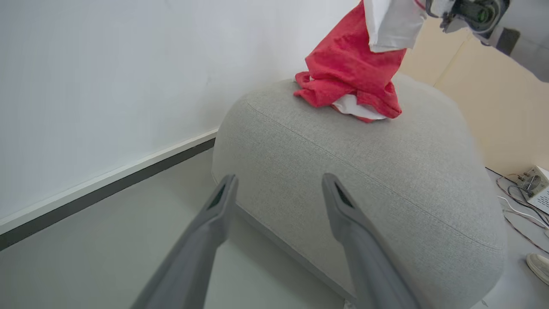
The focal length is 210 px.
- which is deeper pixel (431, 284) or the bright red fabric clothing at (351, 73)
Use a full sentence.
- Between the bright red fabric clothing at (351, 73) and pixel (431, 284), the one that lies farther from the camera is the bright red fabric clothing at (351, 73).
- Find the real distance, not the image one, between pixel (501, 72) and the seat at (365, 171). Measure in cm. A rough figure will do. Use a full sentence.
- Going straight from pixel (501, 72) to the seat at (365, 171) covers 119 cm.
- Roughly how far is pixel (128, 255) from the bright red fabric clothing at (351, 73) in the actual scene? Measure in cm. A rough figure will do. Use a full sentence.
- The straight-line distance between pixel (128, 255) and the bright red fabric clothing at (351, 73) is 57 cm.
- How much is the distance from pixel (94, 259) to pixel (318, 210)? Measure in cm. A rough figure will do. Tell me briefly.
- Pixel (94, 259) and pixel (318, 210) are 46 cm apart.
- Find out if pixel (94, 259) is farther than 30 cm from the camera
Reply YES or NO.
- YES
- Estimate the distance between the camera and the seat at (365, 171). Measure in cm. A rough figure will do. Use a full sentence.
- Along the camera's viewing axis, the seat at (365, 171) is 33 cm out.
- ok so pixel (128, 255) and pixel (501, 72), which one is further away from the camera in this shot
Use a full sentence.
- Ranking pixel (128, 255) and pixel (501, 72) by depth, the farther comes out as pixel (501, 72).
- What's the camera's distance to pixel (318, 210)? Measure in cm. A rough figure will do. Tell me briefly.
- The range from the camera to pixel (318, 210) is 36 cm.
